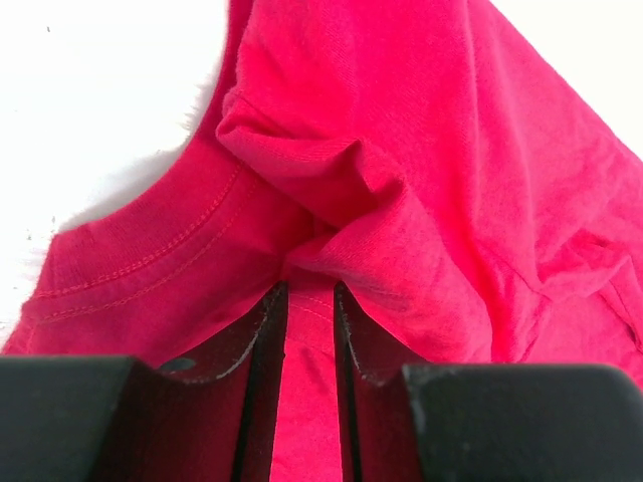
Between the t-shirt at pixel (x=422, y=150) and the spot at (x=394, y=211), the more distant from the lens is the t-shirt at pixel (x=422, y=150).
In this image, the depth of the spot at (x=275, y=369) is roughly 12 cm.
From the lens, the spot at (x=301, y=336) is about 17 cm away.
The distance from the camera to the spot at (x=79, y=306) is 12 cm.
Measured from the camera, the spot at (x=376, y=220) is 11 cm away.
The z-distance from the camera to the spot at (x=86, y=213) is 13 cm.
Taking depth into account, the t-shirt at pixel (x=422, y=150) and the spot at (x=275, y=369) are 9 cm apart.
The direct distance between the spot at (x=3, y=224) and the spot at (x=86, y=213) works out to 2 cm.
